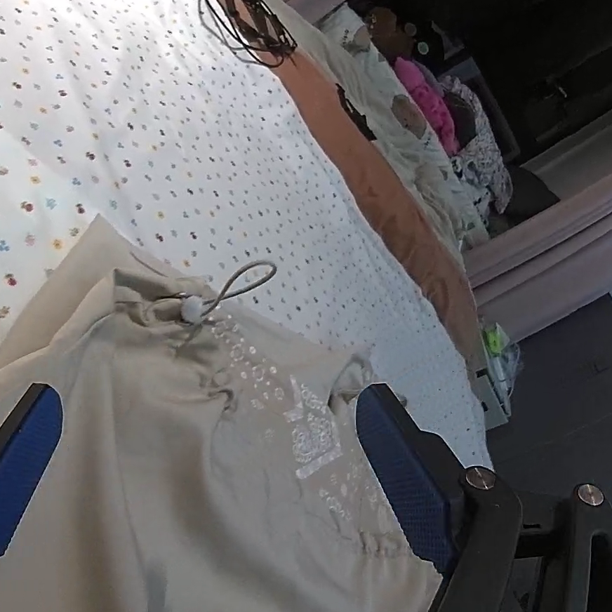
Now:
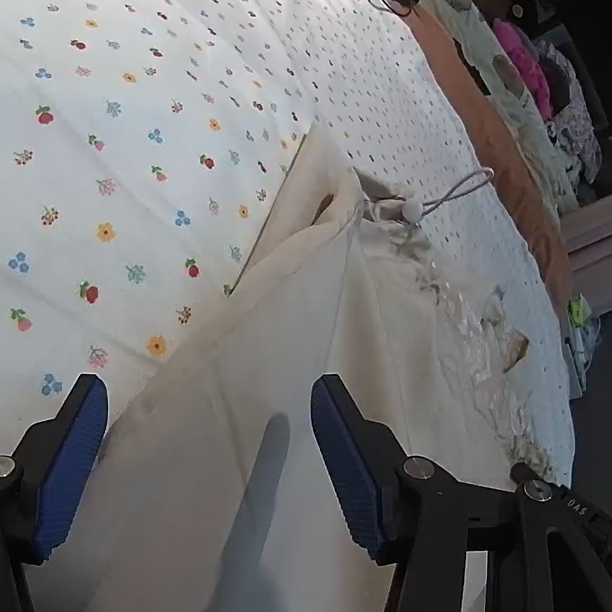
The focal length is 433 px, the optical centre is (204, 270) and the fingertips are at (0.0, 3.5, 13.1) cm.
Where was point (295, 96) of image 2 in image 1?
[88, 184]
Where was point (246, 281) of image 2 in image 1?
out of view
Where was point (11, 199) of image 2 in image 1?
out of view
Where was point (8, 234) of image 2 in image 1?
out of view
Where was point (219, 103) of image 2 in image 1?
out of view
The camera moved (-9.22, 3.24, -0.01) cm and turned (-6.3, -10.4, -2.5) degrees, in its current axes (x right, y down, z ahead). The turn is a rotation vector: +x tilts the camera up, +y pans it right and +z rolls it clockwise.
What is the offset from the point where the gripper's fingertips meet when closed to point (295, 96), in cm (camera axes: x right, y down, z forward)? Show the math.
Same point in image 1: (88, 184)
Lens distortion: too large to triangulate
Estimated depth ~ 29.7 cm
Right of the camera ~ 6.8 cm
Down from the camera ~ -12.9 cm
From the fingertips = (right, down, depth) - fingertips = (6.8, -12.9, 29.7) - (0.0, 3.5, 13.1) = (6.8, -16.4, 16.6) cm
Between the fingers? no
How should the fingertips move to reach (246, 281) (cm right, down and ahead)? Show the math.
Same point in image 1: out of view, so can't triangulate
Estimated depth ~ 17.4 cm
Right of the camera = (x - centre x) * depth / focal length = (246 - 204) * 17.4 / 433 = 1.7 cm
Down from the camera = (y - centre y) * depth / focal length = (281 - 270) * 17.4 / 433 = 0.4 cm
From the fingertips = (right, down, depth) - fingertips = (1.7, 0.4, 17.4) - (0.0, 3.5, 13.1) = (1.7, -3.1, 4.3) cm
Between the fingers? no
